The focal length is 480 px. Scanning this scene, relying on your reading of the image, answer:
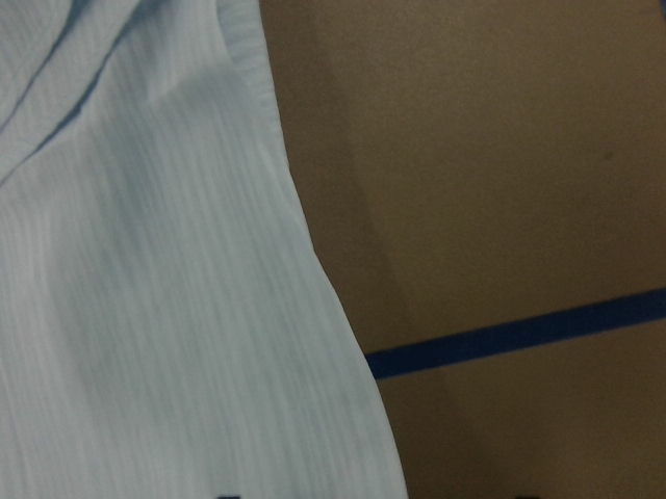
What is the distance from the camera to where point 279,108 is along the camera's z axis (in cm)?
17.5

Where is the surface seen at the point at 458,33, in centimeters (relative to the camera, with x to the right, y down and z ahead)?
(4.3, -7.5, 16.8)

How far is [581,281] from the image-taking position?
0.528ft

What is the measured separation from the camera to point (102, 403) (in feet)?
0.57

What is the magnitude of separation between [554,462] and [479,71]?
135 mm

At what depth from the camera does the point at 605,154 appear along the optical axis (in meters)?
0.16

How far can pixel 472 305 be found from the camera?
6.50 inches

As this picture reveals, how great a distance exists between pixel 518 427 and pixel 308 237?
0.10 metres

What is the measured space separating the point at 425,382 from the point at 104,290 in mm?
121

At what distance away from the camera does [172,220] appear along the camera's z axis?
174mm

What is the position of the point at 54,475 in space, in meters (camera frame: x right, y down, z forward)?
(-0.102, 0.083, 0.175)

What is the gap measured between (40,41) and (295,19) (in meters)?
0.10

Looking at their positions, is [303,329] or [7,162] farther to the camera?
[7,162]

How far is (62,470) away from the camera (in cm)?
17.5

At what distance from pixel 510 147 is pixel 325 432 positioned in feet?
0.38

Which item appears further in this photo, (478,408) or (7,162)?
(7,162)

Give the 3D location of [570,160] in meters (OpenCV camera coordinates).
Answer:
(0.080, -0.030, 0.163)

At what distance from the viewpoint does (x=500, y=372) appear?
0.16 m

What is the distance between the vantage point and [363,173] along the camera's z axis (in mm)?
171

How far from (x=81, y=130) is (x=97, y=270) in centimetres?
5.4
